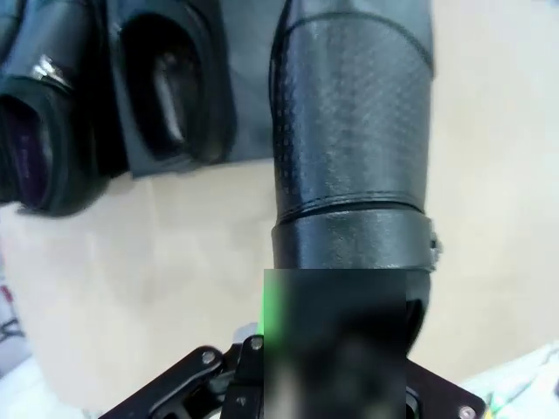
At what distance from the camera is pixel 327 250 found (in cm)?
10.0

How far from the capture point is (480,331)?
379mm

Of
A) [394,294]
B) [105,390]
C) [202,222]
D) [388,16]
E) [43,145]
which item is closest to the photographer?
[394,294]

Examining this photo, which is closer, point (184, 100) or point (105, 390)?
point (184, 100)

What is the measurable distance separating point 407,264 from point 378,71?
0.231 ft

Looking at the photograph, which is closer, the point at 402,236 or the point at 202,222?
the point at 402,236

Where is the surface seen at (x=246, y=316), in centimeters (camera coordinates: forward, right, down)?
(37.6, -4.1, 12.5)

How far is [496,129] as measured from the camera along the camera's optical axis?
13.57 inches

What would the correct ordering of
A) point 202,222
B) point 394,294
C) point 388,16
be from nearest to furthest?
point 394,294, point 388,16, point 202,222

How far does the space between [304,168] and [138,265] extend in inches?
13.08

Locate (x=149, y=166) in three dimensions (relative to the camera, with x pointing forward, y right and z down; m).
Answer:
(0.293, -0.128, -0.048)

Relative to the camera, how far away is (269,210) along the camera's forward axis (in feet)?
1.185

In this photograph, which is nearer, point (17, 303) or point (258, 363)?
point (258, 363)

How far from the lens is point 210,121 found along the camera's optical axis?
22.4 cm

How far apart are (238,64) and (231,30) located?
3.3cm

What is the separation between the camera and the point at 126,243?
367 millimetres

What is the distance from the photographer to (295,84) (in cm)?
11.3

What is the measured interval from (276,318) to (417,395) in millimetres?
50

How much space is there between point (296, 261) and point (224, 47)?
0.231 m

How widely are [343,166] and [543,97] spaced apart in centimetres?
47.2

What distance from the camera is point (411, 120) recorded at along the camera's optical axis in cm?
10.9

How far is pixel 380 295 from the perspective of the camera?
0.304 ft

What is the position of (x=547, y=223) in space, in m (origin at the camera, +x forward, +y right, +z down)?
(0.358, 0.403, 0.012)
